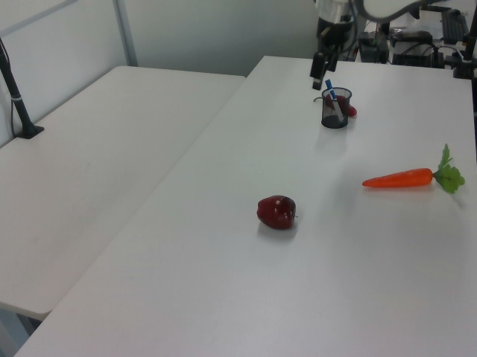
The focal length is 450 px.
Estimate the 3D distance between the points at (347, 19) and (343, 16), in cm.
1.1
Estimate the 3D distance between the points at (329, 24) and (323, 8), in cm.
3.8
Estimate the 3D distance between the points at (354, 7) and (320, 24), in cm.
8.3
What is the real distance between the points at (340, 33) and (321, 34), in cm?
4.2
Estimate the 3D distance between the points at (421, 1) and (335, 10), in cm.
18.6
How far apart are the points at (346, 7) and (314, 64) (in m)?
0.137
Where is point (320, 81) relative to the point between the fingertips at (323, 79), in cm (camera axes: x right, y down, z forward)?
-1.6, 1.6, -5.0
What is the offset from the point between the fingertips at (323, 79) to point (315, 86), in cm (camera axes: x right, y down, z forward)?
-2.7, 2.7, -4.1
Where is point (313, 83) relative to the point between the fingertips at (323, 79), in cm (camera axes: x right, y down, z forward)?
-3.3, 2.0, -4.4
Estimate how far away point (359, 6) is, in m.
0.851
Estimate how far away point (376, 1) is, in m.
0.817
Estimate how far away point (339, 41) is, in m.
1.002
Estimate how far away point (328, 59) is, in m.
1.046
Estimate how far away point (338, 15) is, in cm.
95.1
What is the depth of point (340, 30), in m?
0.982
